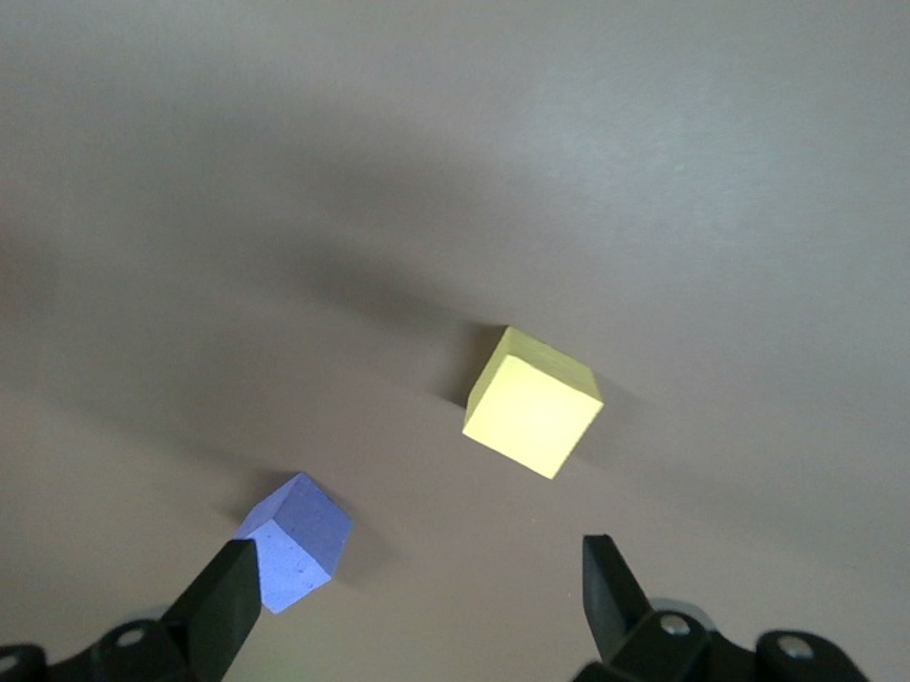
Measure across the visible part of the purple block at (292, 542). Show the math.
Real span ≈ 7.5 cm
Edges: (262, 502), (323, 583)
Apparent span = √((323 − 262)² + (583 − 502)²) = 101 px
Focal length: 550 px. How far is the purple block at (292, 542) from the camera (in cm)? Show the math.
Distance = focal length × real span / apparent span = 550 × 7.5 / 101 = 40.8 cm
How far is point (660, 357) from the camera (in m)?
0.367
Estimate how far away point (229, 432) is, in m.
0.416
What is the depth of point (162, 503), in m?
0.445
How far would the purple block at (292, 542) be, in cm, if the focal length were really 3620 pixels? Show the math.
Distance = focal length × real span / apparent span = 3620 × 7.5 / 101 = 268.8 cm
